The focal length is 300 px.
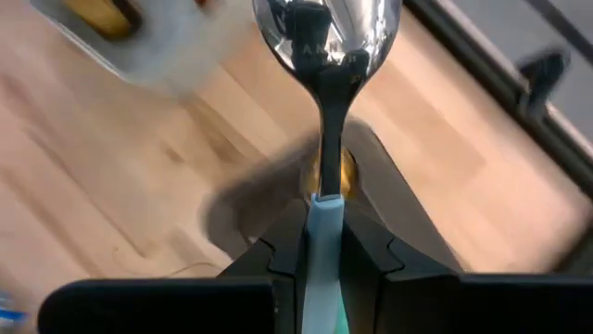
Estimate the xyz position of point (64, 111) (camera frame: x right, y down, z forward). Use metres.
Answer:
(-0.220, -0.051, 0.285)

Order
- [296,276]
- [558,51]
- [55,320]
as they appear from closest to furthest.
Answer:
[55,320] → [296,276] → [558,51]

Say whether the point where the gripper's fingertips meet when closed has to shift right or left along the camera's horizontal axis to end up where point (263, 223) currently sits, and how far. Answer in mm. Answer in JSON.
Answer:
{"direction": "left", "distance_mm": 40}

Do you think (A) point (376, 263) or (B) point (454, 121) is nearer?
(A) point (376, 263)

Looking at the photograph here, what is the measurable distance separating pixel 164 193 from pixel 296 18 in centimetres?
24.6

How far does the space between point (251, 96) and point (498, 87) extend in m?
0.25

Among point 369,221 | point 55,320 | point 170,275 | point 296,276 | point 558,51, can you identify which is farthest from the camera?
point 558,51

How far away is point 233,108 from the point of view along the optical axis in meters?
0.30

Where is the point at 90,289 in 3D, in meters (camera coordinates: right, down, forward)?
(-0.023, 0.014, 0.034)

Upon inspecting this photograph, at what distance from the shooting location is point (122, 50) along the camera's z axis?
0.29m

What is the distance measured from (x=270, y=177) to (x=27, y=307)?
243mm

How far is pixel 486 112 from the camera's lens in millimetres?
312

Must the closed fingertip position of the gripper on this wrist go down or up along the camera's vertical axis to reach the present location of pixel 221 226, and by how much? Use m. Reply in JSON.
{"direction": "down", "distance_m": 0.039}

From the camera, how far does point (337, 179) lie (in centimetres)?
8.7

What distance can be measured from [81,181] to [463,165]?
1.219 feet

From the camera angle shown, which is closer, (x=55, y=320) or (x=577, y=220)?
(x=55, y=320)

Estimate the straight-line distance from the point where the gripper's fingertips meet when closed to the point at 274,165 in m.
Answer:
0.19

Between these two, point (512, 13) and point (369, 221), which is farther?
point (512, 13)

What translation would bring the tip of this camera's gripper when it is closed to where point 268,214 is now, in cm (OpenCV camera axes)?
(-3.6, 2.9, 17.8)

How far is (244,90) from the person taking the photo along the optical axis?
11.76 inches

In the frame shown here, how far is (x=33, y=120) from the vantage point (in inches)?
11.12

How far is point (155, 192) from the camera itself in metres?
0.28

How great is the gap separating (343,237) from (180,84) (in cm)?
26.2

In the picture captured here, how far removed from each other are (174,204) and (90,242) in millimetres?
82

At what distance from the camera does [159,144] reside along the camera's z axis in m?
0.29

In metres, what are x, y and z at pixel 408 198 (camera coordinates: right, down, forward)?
(0.081, 0.023, 0.214)

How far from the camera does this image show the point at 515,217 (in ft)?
0.99
